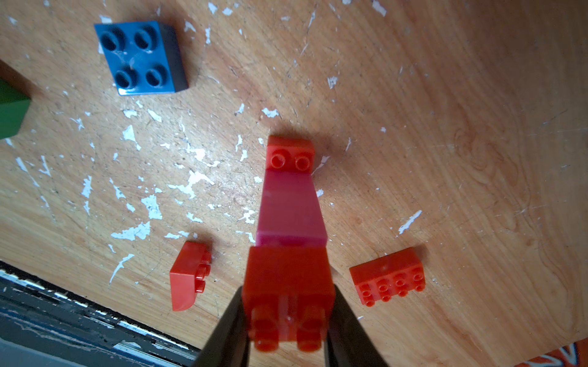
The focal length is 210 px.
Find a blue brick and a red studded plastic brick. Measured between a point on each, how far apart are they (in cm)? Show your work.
Blue brick: pixel (139, 45), depth ≈ 10.4 cm
Red studded plastic brick: pixel (393, 274), depth ≈ 19.1 cm
Gap in the image plane ≈ 22.6 cm
Depth gap = 19.1 - 10.4 = 8.7 cm
Straight-line distance = sqrt(gap in the image plane^2 + depth gap^2) = sqrt(22.6^2 + 8.7^2) = 24.2 cm
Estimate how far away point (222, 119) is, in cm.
14.2
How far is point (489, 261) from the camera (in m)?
0.216
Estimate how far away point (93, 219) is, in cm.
17.5
